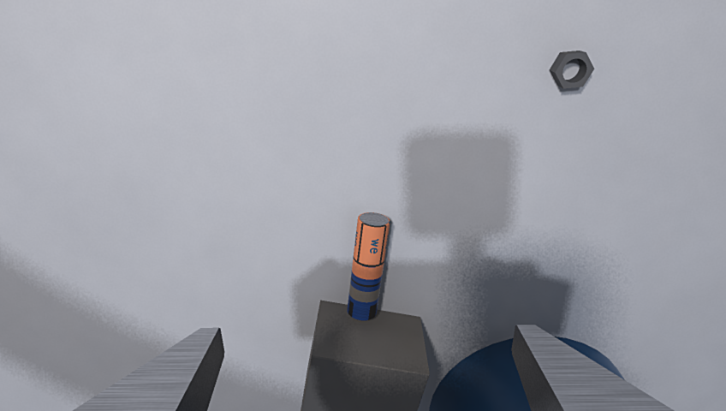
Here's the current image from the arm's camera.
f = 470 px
Q1. Does the nut at (581, 73) sit beyond the 0.3 metres mark from the camera?
A1. No.

Q2. Work out how far point (97, 147) is from the camera's viewpoint.
A2. 0.200 metres.

Q3. How much distance lies between point (428, 283) and point (26, 169), point to point?
A3. 0.188 metres.

Q4. the depth at the block at (365, 362)?
A4. 0.198 metres.

Q5. For the log: distance between the block at (365, 362) and the battery at (367, 265)?
A5. 0.041 metres.

Q6. Depth reading at the battery at (367, 265)?
A6. 0.206 metres.

